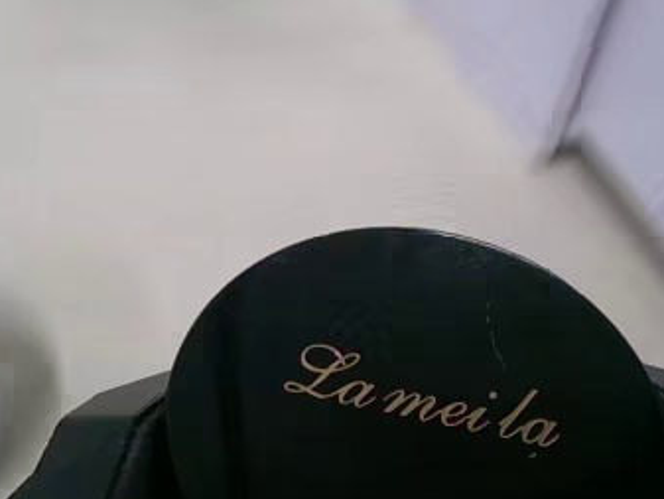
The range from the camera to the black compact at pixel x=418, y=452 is 0.074 metres.
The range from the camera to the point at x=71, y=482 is 0.065 metres.
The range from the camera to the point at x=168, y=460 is 0.079 metres.
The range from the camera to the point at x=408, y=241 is 0.094 metres.
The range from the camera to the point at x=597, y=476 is 0.073 metres.
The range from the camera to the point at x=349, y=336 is 0.083 metres.
